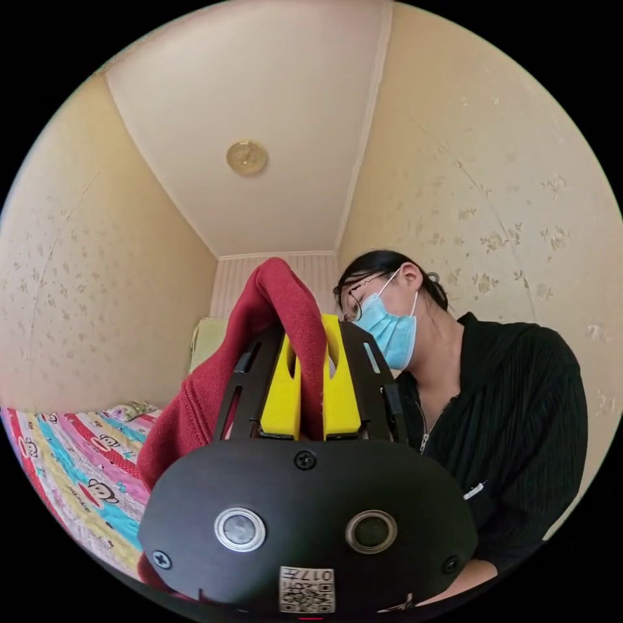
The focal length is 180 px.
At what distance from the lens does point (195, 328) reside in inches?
94.02

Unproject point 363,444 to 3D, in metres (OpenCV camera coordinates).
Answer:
(0.016, 0.041, 0.050)

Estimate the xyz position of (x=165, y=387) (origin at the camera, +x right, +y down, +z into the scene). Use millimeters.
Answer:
(-1750, 814, 1665)

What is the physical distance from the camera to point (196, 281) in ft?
7.992

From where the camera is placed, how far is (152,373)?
4.951 feet

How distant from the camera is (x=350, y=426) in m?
0.062

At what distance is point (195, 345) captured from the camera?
2.372m

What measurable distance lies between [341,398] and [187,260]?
2.932m

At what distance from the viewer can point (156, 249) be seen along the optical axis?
1598 millimetres

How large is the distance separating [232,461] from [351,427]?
4.4 cm

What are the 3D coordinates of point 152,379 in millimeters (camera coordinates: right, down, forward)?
(-1772, 671, 1490)

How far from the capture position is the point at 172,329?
1.923 m

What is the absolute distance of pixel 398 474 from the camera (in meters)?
0.041

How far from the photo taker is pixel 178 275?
2.030 meters

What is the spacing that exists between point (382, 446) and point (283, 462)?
0.032 meters
